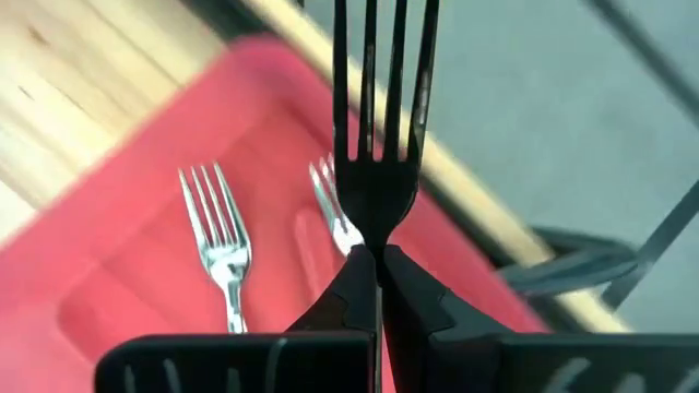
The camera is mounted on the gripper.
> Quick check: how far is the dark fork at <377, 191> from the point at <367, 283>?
Somewhere around 35 millimeters.
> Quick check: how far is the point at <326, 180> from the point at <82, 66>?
Somewhere around 140 millimeters.
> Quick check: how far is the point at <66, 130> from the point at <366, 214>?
Somewhere around 175 millimeters.
